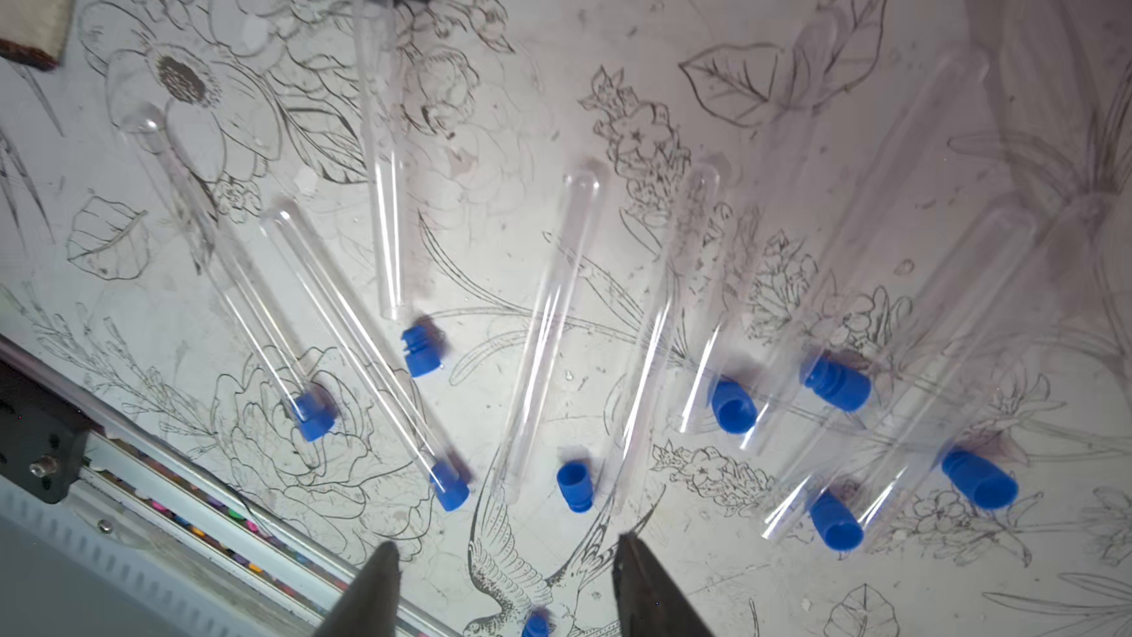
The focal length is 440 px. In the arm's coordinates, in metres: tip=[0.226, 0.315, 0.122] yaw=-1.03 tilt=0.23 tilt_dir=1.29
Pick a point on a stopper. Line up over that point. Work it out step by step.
Stopper: at (449, 485)
Spot straight below the gripper: (552, 359)
Offset right in the image ≈ -0.049 m
Offset up in the image ≈ -0.065 m
Image right, in the arm's axes = (cos(yaw), sin(yaw)) = (cos(-1.03), sin(-1.03)) = (0.515, -0.857)
Image up, in the arm's axes = (-sin(yaw), cos(yaw)) = (0.857, 0.515)
Move = offset right × image right + offset up × image up = -0.049 × (0.515, -0.857) + (-0.065) × (0.857, 0.515) = (-0.081, 0.009) m
New position = tip + move = (0.226, 0.315) + (-0.081, 0.009) = (0.145, 0.324) m
Length of the move = √((-0.081)² + 0.009²) = 0.081 m
Already lined up (within 0.02 m)? 0.081 ≥ 0.02, so no
